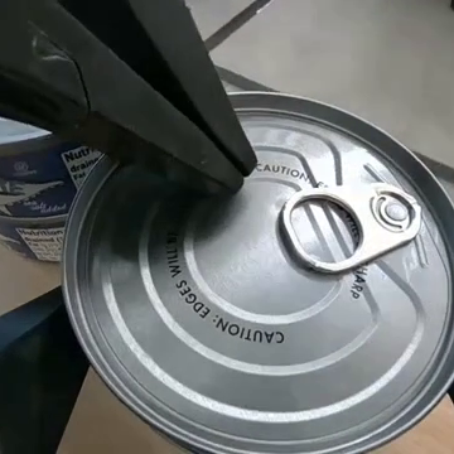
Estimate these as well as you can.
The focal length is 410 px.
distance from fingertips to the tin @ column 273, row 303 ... 26 mm
